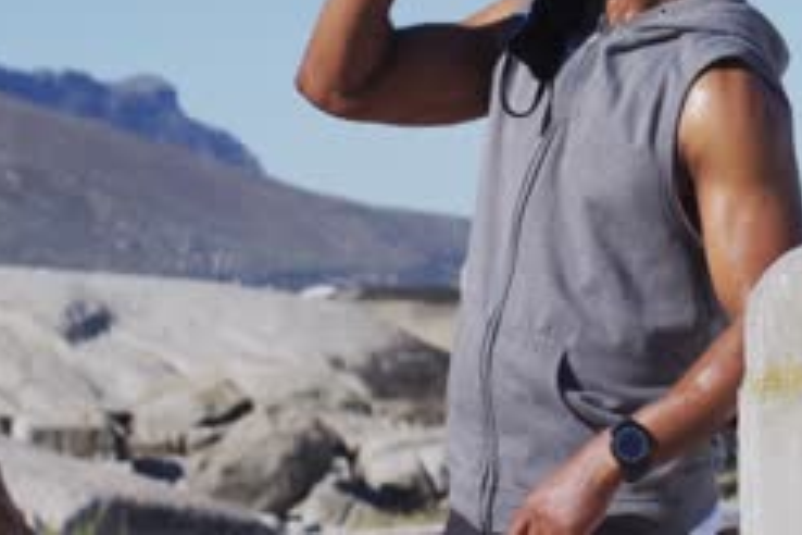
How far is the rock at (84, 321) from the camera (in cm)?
1770.3
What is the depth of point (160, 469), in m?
14.688
